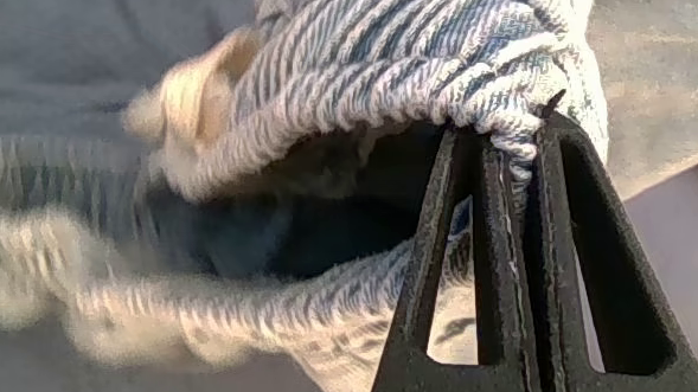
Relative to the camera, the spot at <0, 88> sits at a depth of 0.47m.
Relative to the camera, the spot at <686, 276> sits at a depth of 0.76m.
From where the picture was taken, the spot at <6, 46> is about 0.48m away.
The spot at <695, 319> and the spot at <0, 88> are 0.66m apart.
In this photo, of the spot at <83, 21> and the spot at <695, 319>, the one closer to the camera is the spot at <83, 21>.
